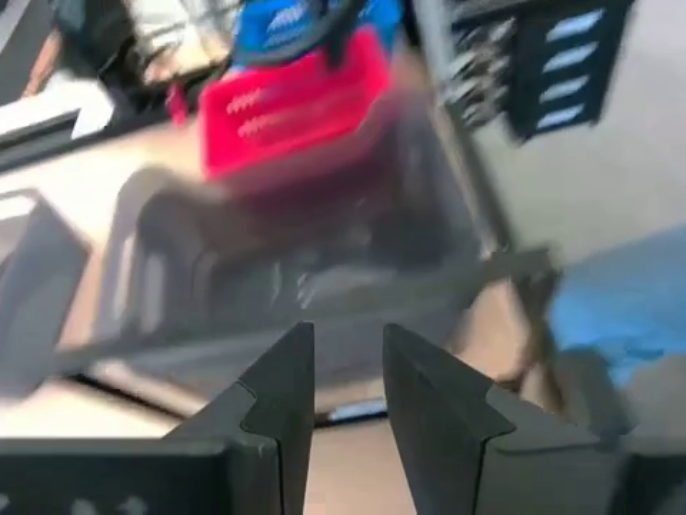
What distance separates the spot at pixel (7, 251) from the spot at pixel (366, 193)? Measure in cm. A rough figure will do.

42

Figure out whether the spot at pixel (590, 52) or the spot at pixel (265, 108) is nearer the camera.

spot at pixel (265, 108)

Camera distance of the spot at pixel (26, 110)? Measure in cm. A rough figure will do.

66

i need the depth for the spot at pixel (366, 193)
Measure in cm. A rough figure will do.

34

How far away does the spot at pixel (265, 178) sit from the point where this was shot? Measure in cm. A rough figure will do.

32

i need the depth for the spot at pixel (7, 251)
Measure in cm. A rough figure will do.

49

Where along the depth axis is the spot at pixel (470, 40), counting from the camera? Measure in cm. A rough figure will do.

56

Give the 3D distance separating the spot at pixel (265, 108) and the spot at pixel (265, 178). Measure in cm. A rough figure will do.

10

